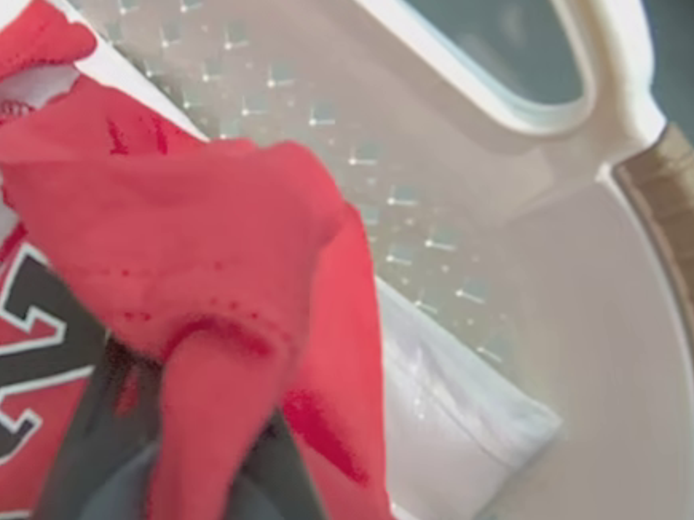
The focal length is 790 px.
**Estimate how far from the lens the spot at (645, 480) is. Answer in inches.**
5.6 in, roughly.

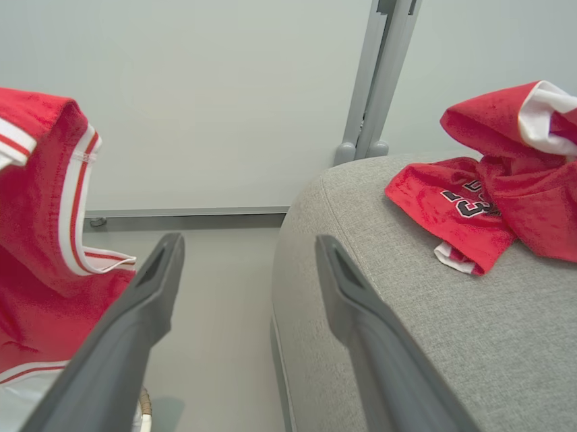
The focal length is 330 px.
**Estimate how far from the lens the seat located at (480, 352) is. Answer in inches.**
8.7 in, roughly.

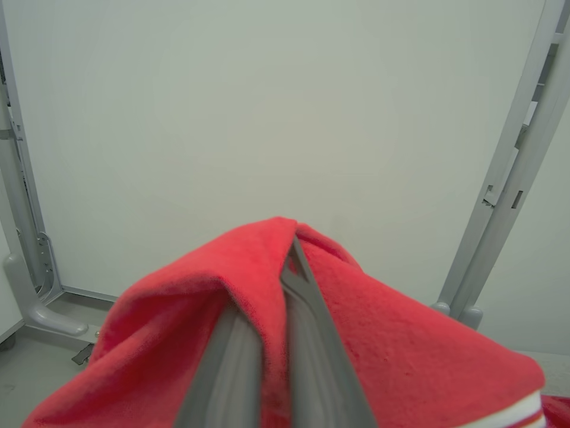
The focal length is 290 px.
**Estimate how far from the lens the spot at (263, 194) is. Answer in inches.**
23.7 in, roughly.

